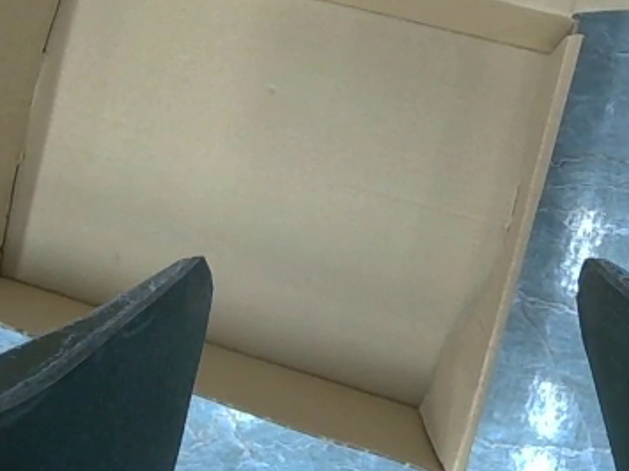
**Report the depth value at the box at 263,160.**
About 34.3 cm from the camera.

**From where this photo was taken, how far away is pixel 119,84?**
Roughly 35.8 cm.

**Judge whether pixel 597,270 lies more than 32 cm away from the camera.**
no

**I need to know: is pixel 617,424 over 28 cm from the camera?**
no

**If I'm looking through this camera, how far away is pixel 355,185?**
Roughly 33.2 cm from the viewpoint.

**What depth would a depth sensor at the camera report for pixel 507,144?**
I'd estimate 31.1 cm.

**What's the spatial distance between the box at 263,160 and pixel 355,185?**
About 4.7 cm apart.

